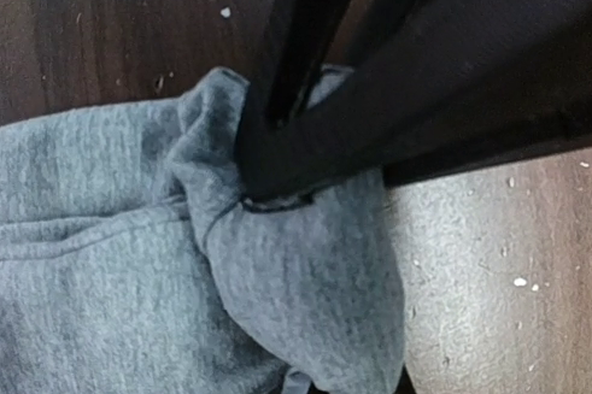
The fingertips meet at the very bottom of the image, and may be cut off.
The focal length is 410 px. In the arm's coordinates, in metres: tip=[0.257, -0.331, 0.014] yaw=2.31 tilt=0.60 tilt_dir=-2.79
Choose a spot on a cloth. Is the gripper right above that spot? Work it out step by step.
Cloth: at (139, 309)
Where the gripper would land: (351, 365)
Offset right in the image ≈ -0.052 m
Offset up in the image ≈ 0.020 m
Image right, in the arm's axes = (cos(yaw), sin(yaw)) = (cos(2.31), sin(2.31)) = (-0.674, 0.739)
Image up, in the arm's axes = (-sin(yaw), cos(yaw)) = (-0.739, -0.674)
Move = offset right × image right + offset up × image up = -0.052 × (-0.674, 0.739) + 0.020 × (-0.739, -0.674) = (0.020, -0.052) m
New position = tip + move = (0.257, -0.331) + (0.020, -0.052) = (0.277, -0.383) m
Length of the move = √(0.020² + (-0.052)²) = 0.056 m
Lined up (within 0.02 m)? 0.056 ≥ 0.02, so no
